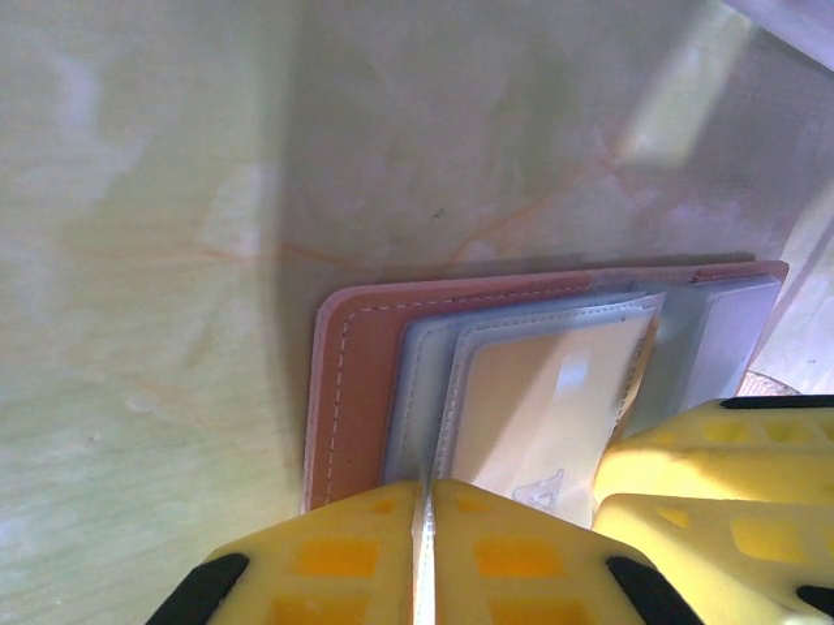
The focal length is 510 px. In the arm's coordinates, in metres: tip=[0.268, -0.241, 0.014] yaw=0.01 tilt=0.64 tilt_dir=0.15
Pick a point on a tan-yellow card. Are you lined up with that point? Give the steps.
Tan-yellow card: at (547, 405)
Spot straight below the gripper: (422, 472)
Error right in the picture: about 0.028 m
Error up in the picture: about 0.006 m
Picture right, in the arm's axes = (cos(yaw), sin(yaw)) = (cos(0.01), sin(0.01)) = (1.000, 0.010)
Picture up, in the arm's axes = (-sin(yaw), cos(yaw)) = (-0.010, 1.000)
Move = error right * picture right + error up * picture up = 0.028 * (1.000, 0.010) + 0.006 * (-0.010, 1.000) = (0.028, 0.006) m
Goal = tip + move = (0.268, -0.241) + (0.028, 0.006) = (0.296, -0.235) m
Length of the move = sqrt(0.028^2 + 0.006^2) = 0.029 m
Lined up (within 0.02 m)? 0.029 >= 0.02, so no
